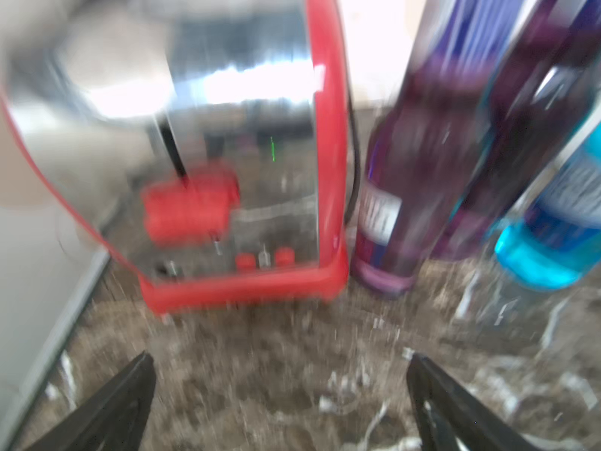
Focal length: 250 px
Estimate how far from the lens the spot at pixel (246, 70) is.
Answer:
Around 10.1 cm
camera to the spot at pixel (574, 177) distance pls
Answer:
Around 16.2 cm
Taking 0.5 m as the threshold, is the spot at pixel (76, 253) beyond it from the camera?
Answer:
Nope
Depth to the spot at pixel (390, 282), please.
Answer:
Around 19.3 cm
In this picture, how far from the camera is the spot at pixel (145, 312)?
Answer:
Around 22.8 cm
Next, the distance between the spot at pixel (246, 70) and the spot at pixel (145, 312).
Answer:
Around 22.5 cm
